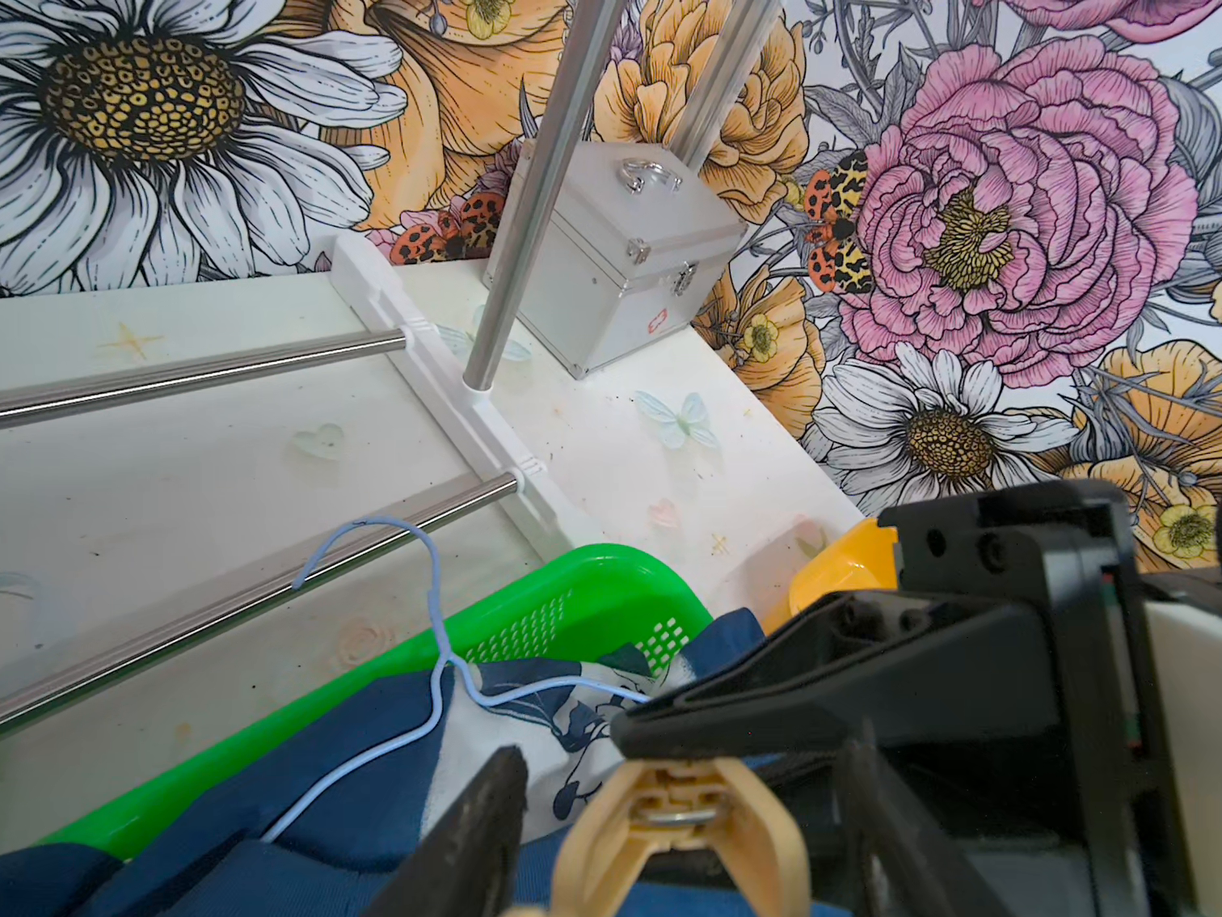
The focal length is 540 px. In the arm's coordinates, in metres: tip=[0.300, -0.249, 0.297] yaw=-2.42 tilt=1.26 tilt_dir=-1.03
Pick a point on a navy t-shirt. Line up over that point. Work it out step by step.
Navy t-shirt: pixel (309, 889)
Going straight down, the gripper lands at: (670, 789)
Error right in the picture ≈ -0.052 m
Error up in the picture ≈ -0.001 m
Picture right, in the arm's axes = (cos(yaw), sin(yaw)) = (cos(-2.42), sin(-2.42)) = (-0.751, -0.661)
Picture up, in the arm's axes = (-sin(yaw), cos(yaw)) = (0.661, -0.751)
Move = error right × picture right + error up × picture up = -0.052 × (-0.751, -0.661) + (-0.001) × (0.661, -0.751) = (0.038, 0.035) m
Goal = tip + move = (0.300, -0.249) + (0.038, 0.035) = (0.338, -0.214) m
Distance to move = √(0.038² + 0.035²) = 0.052 m
Lined up to begin with (within 0.02 m)? 0.052 ≥ 0.02, so no
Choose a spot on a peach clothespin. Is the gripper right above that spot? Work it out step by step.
Peach clothespin: pixel (679, 811)
Going straight down, the gripper lands at: (670, 789)
Error right in the picture ≈ 0.002 m
Error up in the picture ≈ -0.003 m
Picture right, in the arm's axes = (cos(yaw), sin(yaw)) = (cos(-2.42), sin(-2.42)) = (-0.751, -0.661)
Picture up, in the arm's axes = (-sin(yaw), cos(yaw)) = (0.661, -0.751)
Move = error right × picture right + error up × picture up = 0.002 × (-0.751, -0.661) + (-0.003) × (0.661, -0.751) = (-0.003, 0.001) m
Goal = tip + move = (0.300, -0.249) + (-0.003, 0.001) = (0.297, -0.248) m
Distance to move = √((-0.003)² + 0.001²) = 0.003 m
Lined up (within 0.02 m)? 0.003 < 0.02, so yes
